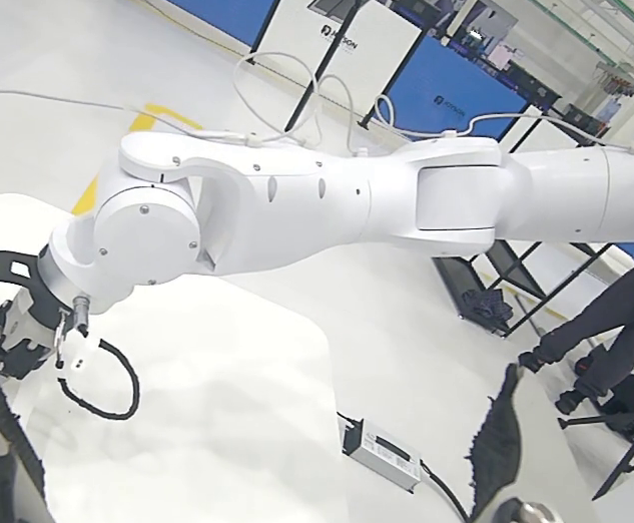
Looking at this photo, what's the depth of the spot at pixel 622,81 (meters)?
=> Somewhere near 6.067 meters.
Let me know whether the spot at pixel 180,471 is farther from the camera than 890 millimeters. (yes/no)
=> No.
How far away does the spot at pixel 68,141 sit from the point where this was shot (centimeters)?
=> 213.5 centimeters or so.
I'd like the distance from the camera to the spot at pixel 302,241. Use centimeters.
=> Approximately 39.5 centimeters.
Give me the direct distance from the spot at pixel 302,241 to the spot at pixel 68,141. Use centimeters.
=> About 214.1 centimeters, straight-line.
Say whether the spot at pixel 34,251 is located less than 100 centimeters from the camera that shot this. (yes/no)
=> Yes.
